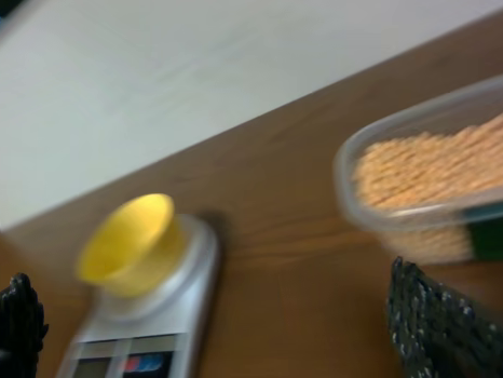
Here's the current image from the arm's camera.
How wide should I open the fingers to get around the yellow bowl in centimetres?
10.1
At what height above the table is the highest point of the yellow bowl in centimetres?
8.8
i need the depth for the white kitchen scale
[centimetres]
32.7
